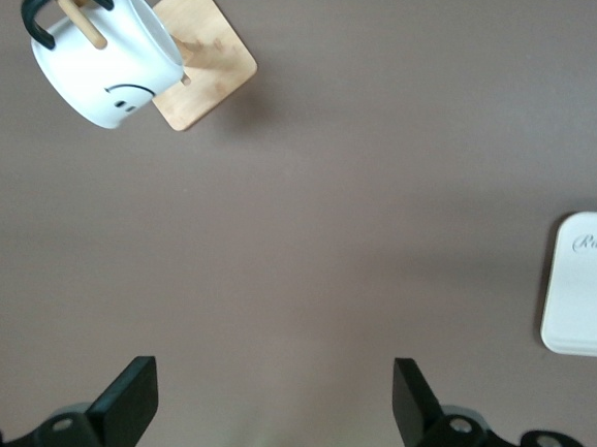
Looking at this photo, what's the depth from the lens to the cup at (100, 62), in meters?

0.302 meters

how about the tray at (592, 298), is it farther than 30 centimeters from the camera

yes

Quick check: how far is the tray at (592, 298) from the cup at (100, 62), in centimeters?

70.1 centimeters

